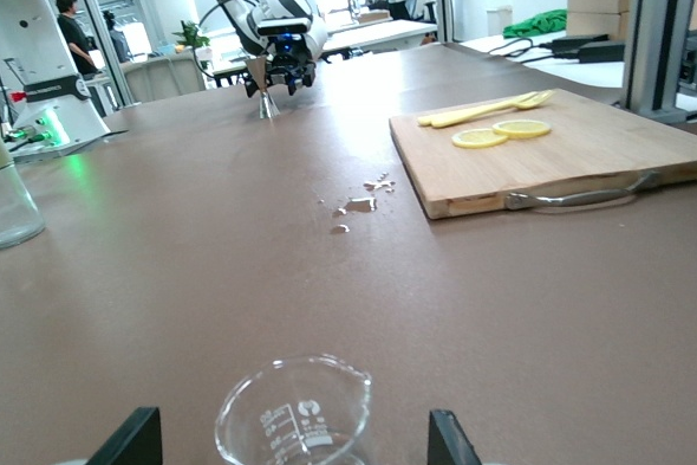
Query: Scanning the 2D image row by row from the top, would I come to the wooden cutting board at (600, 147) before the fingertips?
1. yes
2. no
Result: 1. yes
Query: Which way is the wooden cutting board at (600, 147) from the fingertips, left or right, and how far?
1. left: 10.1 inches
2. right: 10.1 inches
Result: 2. right: 10.1 inches
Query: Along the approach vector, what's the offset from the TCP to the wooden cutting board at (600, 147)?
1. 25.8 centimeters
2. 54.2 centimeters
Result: 1. 25.8 centimeters
